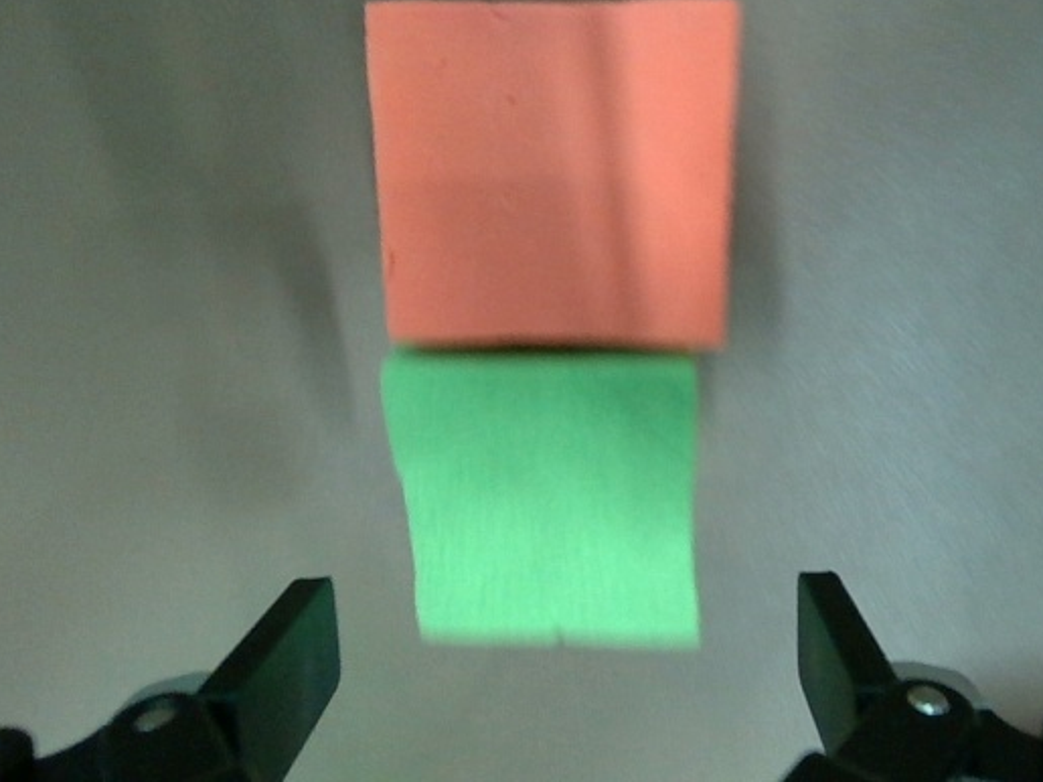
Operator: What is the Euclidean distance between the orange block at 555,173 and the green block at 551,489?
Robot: about 6.1 cm
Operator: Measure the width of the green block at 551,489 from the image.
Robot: about 5.7 cm
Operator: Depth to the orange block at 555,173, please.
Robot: about 13.4 cm
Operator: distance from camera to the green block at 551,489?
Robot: about 15.1 cm
